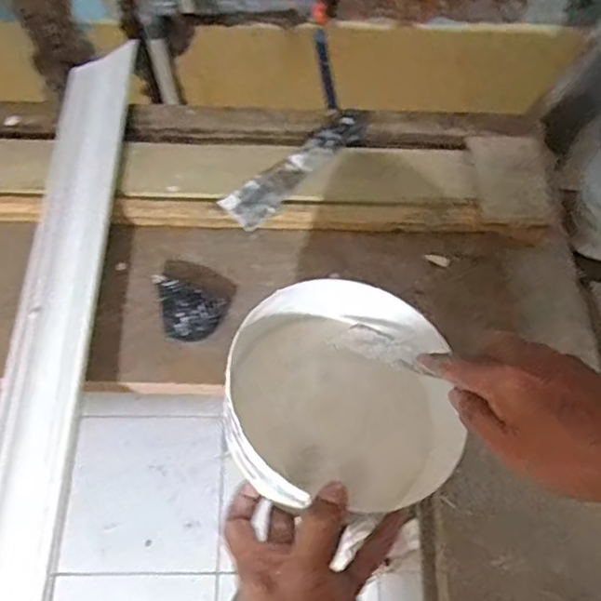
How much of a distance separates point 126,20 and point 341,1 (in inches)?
14.62

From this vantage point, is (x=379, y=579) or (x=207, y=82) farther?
(x=379, y=579)

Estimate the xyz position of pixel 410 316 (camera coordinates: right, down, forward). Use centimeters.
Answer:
(8.8, 1.3, 49.7)

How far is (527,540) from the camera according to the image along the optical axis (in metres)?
0.558

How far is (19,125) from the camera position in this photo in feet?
2.382

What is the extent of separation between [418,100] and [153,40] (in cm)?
49.4

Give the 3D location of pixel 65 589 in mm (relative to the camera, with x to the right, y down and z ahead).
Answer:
(-580, 714, 1536)

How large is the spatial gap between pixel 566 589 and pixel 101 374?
0.460 metres

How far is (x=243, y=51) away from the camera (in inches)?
44.29

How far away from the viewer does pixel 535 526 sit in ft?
1.843

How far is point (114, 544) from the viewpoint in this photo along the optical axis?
1.630 meters

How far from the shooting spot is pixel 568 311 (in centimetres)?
68.5

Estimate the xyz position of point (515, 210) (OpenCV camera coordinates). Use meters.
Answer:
(0.233, -0.097, 0.672)

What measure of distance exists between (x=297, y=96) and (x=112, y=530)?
1.199m

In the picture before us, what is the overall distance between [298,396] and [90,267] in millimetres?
259

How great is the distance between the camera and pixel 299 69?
116.4cm

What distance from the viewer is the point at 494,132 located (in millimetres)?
721

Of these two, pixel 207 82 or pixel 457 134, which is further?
pixel 207 82

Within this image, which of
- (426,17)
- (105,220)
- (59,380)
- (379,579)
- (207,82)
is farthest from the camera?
(379,579)

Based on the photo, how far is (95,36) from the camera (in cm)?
108.7

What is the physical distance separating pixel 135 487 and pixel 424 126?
1320mm

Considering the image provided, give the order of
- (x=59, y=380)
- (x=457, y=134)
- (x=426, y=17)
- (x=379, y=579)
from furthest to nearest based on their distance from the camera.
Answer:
(x=379, y=579) > (x=426, y=17) > (x=457, y=134) > (x=59, y=380)

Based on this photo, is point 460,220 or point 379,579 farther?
point 379,579
